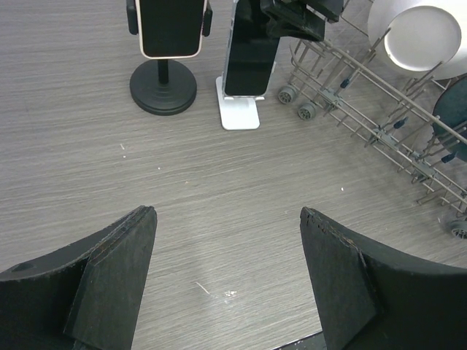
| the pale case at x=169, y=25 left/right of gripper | Left |
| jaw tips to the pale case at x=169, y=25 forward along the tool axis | 25.8 centimeters |
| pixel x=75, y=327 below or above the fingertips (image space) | Below |
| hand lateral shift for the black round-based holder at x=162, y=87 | Left: 11.3 centimeters |
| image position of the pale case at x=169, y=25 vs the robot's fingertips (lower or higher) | Higher |
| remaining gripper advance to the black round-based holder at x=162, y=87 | 33.6 centimeters |
